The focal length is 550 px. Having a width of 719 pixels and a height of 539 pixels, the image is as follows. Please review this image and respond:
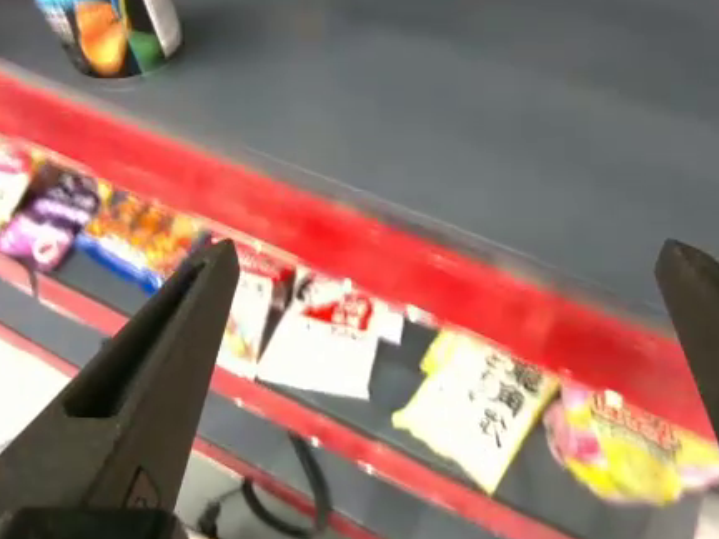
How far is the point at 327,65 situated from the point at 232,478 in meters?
0.94

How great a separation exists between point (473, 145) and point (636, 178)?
8.4 centimetres

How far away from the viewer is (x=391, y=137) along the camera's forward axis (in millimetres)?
290

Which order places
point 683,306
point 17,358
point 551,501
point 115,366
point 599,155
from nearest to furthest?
point 115,366 < point 683,306 < point 599,155 < point 551,501 < point 17,358

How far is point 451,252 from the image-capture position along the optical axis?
0.815 ft

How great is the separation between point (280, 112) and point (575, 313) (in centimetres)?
18.8

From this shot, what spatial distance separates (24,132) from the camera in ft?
1.16

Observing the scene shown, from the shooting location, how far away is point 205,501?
41.67 inches

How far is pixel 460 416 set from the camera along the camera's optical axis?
599 mm

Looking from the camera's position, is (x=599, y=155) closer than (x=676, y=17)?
Yes

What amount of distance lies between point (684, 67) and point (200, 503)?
1.06 meters

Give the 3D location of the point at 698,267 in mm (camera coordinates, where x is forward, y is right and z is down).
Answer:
(107, 69, -1)

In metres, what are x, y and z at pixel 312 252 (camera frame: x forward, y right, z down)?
(0.286, -0.024, -0.009)

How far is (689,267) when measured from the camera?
0.353 feet

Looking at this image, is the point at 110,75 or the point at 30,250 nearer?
the point at 110,75

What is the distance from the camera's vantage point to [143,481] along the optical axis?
0.269 feet

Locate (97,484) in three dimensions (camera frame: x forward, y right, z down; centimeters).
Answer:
(6.9, -3.2, 2.7)

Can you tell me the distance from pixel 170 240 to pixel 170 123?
0.48 meters

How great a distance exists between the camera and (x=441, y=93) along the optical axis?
0.31m

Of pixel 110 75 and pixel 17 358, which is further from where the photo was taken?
pixel 17 358

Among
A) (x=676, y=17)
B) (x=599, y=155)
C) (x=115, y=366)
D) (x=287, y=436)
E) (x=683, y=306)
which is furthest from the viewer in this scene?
(x=287, y=436)

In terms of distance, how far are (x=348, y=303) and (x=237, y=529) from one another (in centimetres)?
59.9

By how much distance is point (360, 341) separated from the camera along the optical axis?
64.8 cm
